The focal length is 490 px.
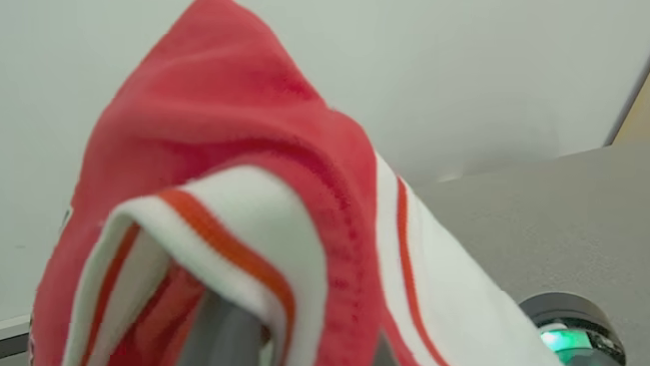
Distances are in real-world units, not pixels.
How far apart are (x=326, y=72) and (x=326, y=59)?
2.2 cm

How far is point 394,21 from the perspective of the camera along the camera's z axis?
2.798 feet

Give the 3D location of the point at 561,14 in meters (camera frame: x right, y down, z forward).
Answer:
(0.473, -0.339, 1.004)

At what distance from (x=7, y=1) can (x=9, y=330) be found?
0.468 metres

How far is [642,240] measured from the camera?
2.259 ft

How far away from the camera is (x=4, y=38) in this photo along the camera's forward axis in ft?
1.610

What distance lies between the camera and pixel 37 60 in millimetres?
524

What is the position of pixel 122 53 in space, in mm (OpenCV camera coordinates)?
(-254, -163, 584)

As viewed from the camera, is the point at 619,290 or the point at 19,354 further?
the point at 19,354

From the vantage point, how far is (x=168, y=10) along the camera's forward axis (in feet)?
1.952

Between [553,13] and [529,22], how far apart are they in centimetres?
4.8

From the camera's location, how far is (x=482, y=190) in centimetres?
75.8

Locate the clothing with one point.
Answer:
[239,117]

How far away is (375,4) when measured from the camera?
0.808 m

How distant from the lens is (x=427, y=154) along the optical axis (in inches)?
43.88

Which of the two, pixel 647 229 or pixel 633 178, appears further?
pixel 633 178

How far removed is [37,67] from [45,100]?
0.138 ft

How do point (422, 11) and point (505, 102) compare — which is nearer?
point (422, 11)
